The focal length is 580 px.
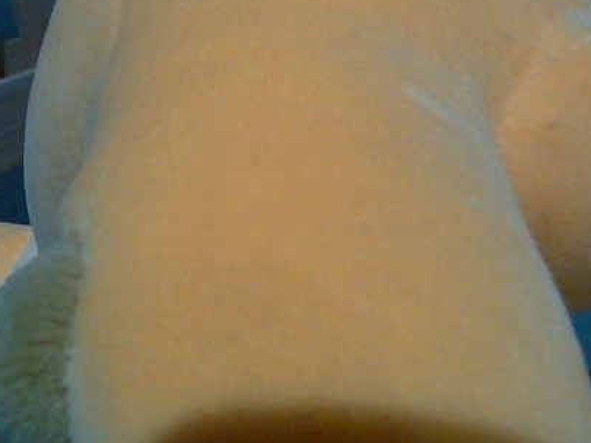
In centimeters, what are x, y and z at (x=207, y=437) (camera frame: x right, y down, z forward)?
(-0.9, 2.3, 6.0)

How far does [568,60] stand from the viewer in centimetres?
9.2

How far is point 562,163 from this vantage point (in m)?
0.087

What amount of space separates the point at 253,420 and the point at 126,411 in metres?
0.015

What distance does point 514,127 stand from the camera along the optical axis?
0.088m

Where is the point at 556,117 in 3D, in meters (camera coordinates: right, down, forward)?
(0.038, -0.015, 0.088)

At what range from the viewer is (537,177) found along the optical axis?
8.8 cm

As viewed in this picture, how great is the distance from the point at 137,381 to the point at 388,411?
0.027 meters

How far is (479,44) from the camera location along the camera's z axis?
86 millimetres

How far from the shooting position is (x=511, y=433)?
0.198 ft

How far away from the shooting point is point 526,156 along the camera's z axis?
0.088 metres

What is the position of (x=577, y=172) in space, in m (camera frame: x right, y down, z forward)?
(0.041, -0.007, 0.087)

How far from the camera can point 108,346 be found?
0.213 ft

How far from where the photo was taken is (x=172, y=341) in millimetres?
63
